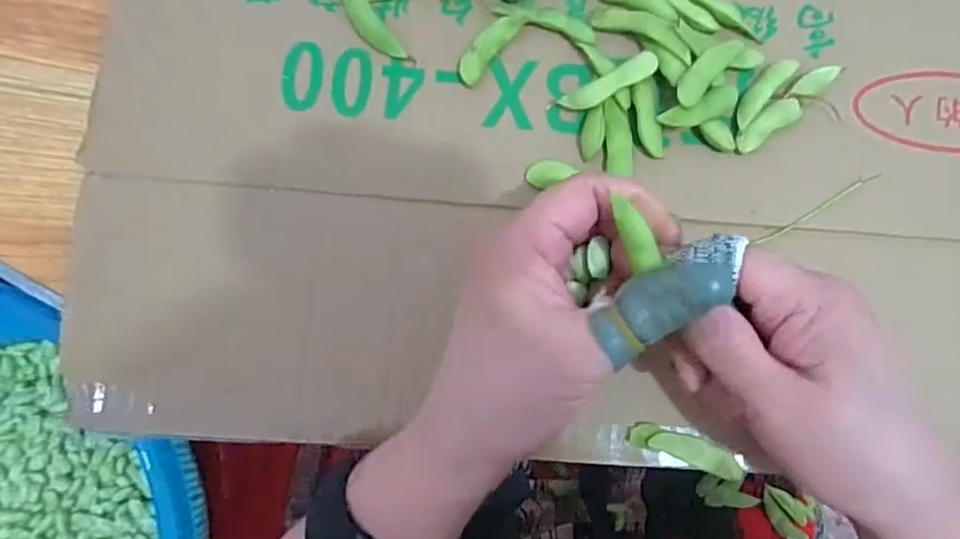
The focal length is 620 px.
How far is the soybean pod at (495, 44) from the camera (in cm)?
30.4
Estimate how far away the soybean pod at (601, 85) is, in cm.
30.0
